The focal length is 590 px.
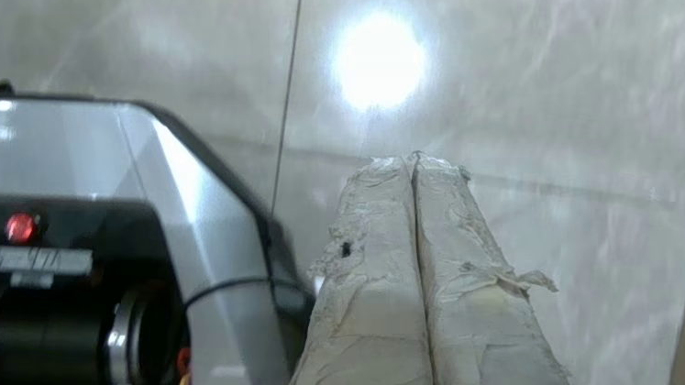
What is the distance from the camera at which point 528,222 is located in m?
0.708

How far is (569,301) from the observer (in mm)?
715

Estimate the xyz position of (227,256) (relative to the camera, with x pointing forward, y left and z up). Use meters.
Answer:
(0.542, 0.104, -0.059)

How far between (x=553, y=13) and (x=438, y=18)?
0.490 ft

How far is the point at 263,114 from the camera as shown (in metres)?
0.676

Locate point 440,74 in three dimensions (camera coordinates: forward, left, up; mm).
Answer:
(683, -113, 135)

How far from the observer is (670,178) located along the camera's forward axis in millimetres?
713

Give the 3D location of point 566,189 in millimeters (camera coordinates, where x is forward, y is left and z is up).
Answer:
(705, -269, 3)

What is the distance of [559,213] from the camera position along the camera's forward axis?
2.325 ft

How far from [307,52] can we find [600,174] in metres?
0.378

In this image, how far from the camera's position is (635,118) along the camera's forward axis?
0.714 meters

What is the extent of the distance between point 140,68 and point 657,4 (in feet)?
2.019

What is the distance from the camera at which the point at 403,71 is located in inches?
27.04

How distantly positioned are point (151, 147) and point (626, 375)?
61.9 centimetres

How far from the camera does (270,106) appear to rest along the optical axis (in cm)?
67.1

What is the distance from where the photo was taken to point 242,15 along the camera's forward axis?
26.32 inches

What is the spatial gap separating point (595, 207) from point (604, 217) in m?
0.018

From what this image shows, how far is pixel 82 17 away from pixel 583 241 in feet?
2.116
